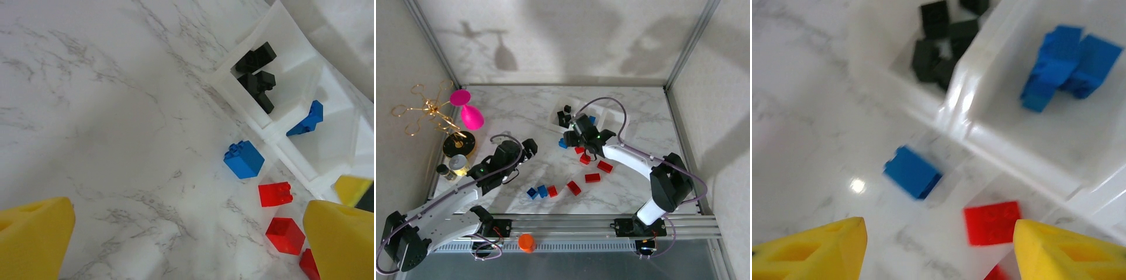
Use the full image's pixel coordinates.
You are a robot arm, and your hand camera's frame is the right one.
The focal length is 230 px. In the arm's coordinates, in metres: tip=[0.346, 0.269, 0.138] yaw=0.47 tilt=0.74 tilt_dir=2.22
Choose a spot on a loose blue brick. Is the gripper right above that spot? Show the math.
Loose blue brick: at (911, 172)
Where the gripper would land: (962, 220)
Error right in the image ~ -0.040 m
Error up in the image ~ 0.041 m
Image right, in the arm's axes = (cos(yaw), sin(yaw)) = (cos(0.47), sin(0.47)) = (0.892, 0.453)
Image up, in the arm's axes = (-sin(yaw), cos(yaw)) = (-0.453, 0.892)
Move = error right * image right + error up * image up = -0.040 * (0.892, 0.453) + 0.041 * (-0.453, 0.892) = (-0.054, 0.018) m
Target = tip + move = (0.346, 0.269) + (-0.054, 0.018) = (0.292, 0.287) m
Length of the move = sqrt((-0.054)**2 + 0.018**2) = 0.057 m
Lined up (within 0.02 m)? 0.057 >= 0.02, so no
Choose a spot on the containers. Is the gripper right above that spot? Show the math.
Containers: at (962, 99)
Where the gripper would land: (962, 220)
Error right in the image ~ 0.007 m
Error up in the image ~ 0.089 m
Image right, in the arm's axes = (cos(yaw), sin(yaw)) = (cos(0.47), sin(0.47)) = (0.892, 0.453)
Image up, in the arm's axes = (-sin(yaw), cos(yaw)) = (-0.453, 0.892)
Move = error right * image right + error up * image up = 0.007 * (0.892, 0.453) + 0.089 * (-0.453, 0.892) = (-0.034, 0.083) m
Target = tip + move = (0.346, 0.269) + (-0.034, 0.083) = (0.312, 0.352) m
Length of the move = sqrt((-0.034)**2 + 0.083**2) = 0.090 m
Lined up (within 0.02 m)? 0.090 >= 0.02, so no
